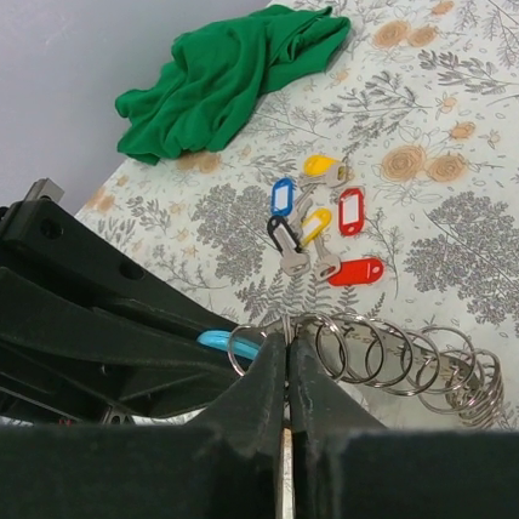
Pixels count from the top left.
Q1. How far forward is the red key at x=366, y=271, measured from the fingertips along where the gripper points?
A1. Still 17.5 centimetres.

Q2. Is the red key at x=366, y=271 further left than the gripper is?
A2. Nope

